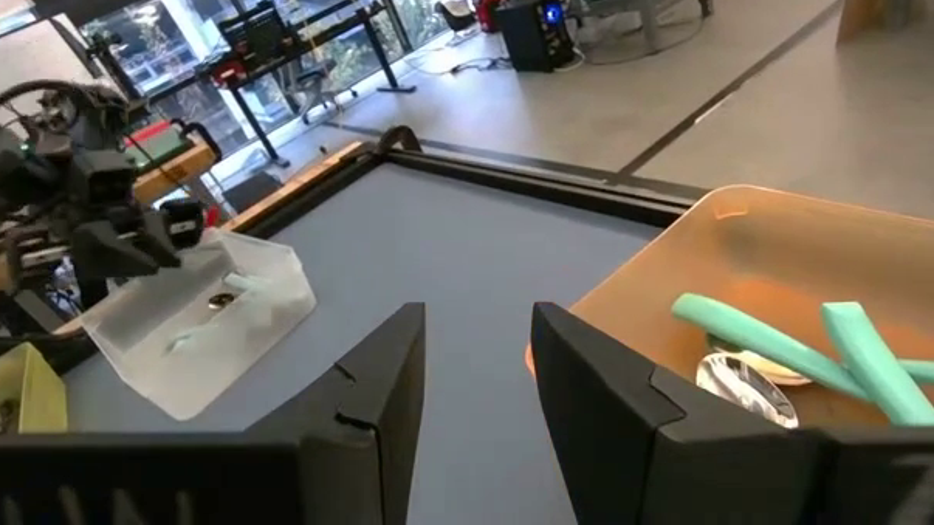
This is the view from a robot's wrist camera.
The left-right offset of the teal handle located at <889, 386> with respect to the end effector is 0.190 metres to the right.
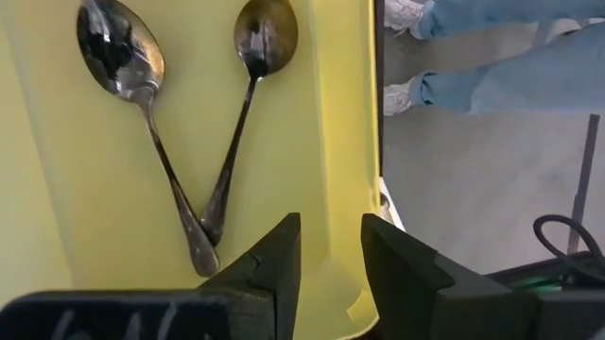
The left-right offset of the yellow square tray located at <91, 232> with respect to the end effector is 0.144 metres to the left.
